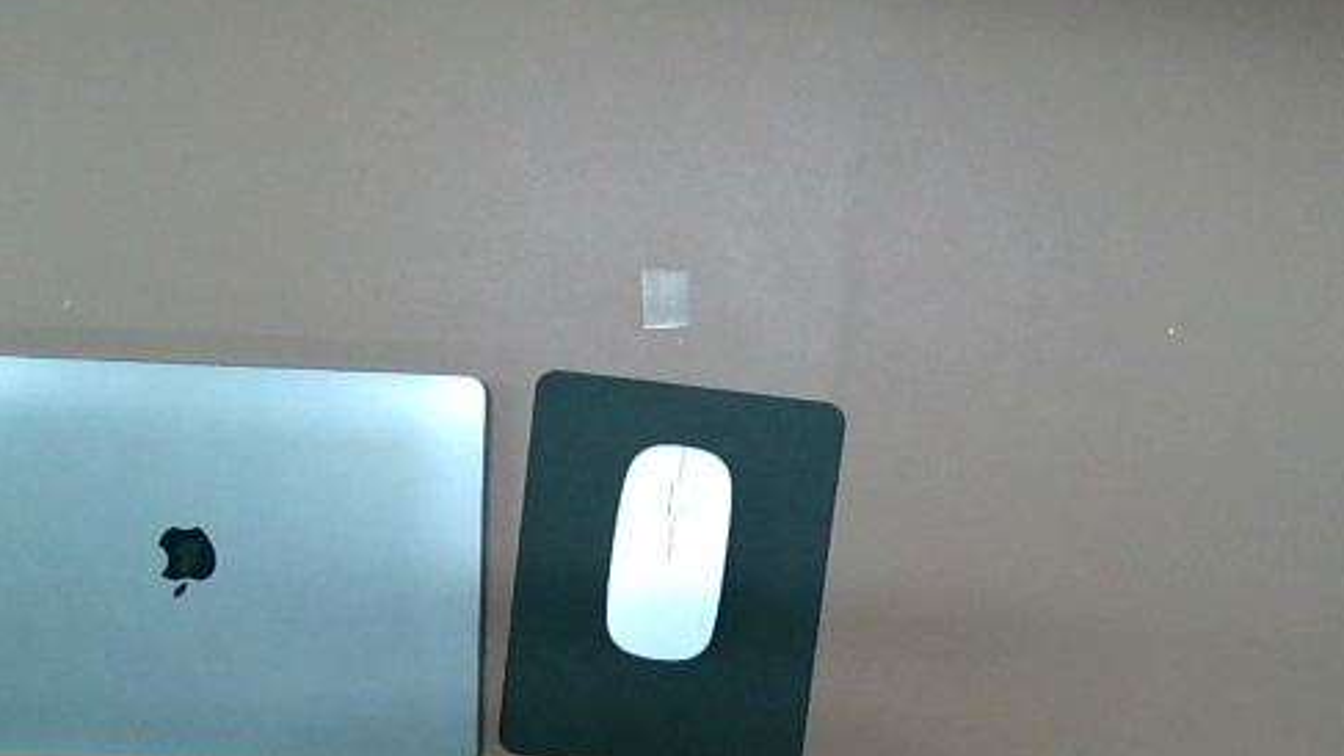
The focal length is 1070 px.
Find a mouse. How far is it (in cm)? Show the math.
Pixel: (674, 511)
Endpoints: (654, 661), (683, 444)
Span in the image = sqrt((683 - 654)**2 + (661 - 444)**2) = 219 px
Actual span ~ 11.6 cm
Distance from the camera = focal length * actual span / span in the image = 1070 * 11.6 / 219 = 56.7 cm
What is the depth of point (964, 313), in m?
0.559
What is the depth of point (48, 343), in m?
0.561
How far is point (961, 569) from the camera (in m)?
0.569
